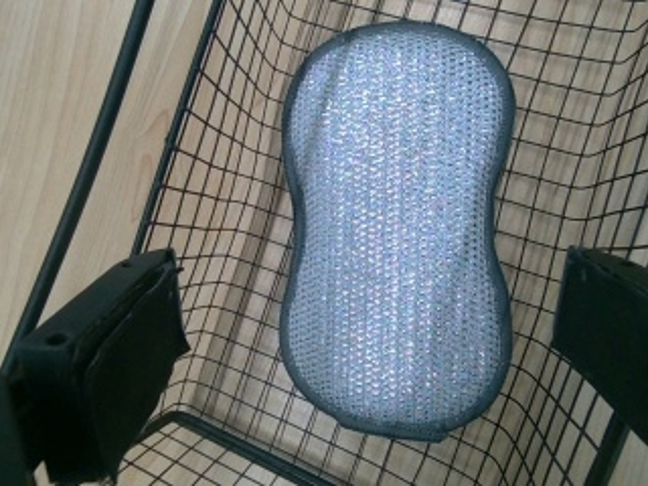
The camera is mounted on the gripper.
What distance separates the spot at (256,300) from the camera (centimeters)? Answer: I'd say 21.4 cm.
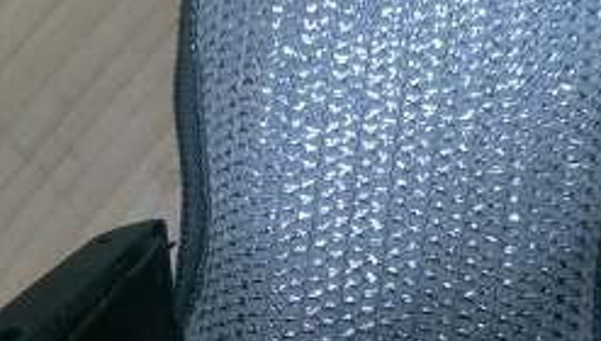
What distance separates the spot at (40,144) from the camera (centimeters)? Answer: I'd say 13.2 cm.
